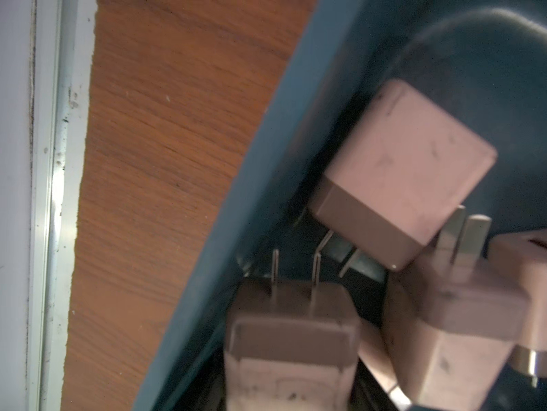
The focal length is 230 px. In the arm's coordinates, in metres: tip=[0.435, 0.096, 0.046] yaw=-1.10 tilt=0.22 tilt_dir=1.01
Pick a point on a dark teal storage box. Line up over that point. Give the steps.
Dark teal storage box: pixel (509, 63)
Going straight down, the gripper lands at: (286, 299)
Gap right in the image ≈ 0.079 m
Gap up in the image ≈ 0.099 m
Image right, in the arm's axes = (cos(yaw), sin(yaw)) = (cos(-1.10), sin(-1.10)) = (0.454, -0.891)
Image up, in the arm's axes = (-sin(yaw), cos(yaw)) = (0.891, 0.454)
Move = gap right × image right + gap up × image up = 0.079 × (0.454, -0.891) + 0.099 × (0.891, 0.454) = (0.124, -0.025) m
Goal = tip + move = (0.435, 0.096) + (0.124, -0.025) = (0.559, 0.071) m
Distance to move = √(0.124² + (-0.025)²) = 0.126 m
Already lined up (within 0.02 m)? 0.126 ≥ 0.02, so no
